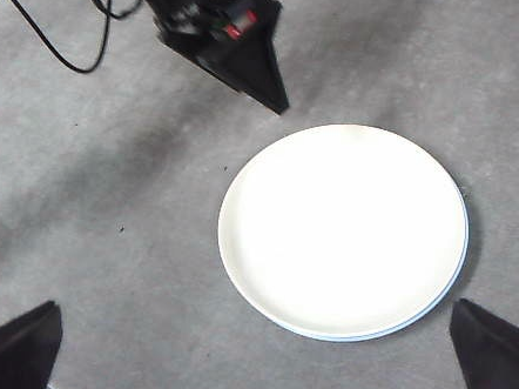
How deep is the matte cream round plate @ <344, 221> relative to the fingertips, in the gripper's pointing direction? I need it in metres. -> 0.320
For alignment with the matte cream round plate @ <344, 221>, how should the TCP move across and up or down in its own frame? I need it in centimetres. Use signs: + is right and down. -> [7.8, 12.2]
